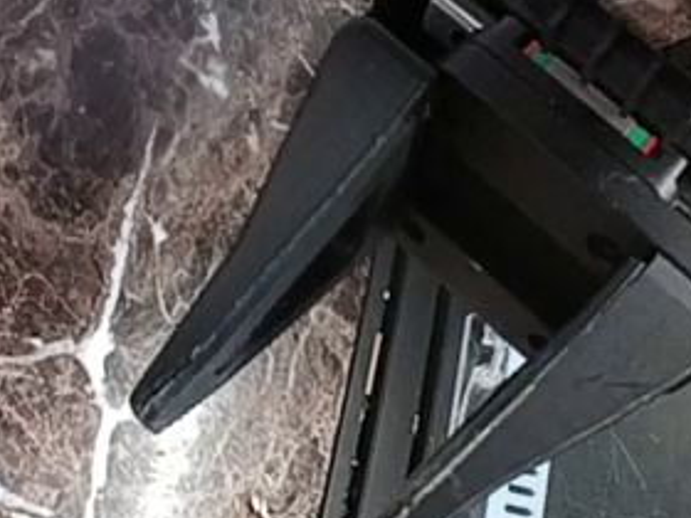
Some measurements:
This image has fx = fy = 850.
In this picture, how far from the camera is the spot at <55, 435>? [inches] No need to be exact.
roughly 12in
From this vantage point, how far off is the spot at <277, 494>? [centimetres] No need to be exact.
roughly 35cm
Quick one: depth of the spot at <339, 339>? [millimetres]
roughly 381mm
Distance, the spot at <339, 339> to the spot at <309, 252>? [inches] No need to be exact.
roughly 9in
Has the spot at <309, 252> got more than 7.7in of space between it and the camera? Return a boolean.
false
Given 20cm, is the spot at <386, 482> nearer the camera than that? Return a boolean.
false
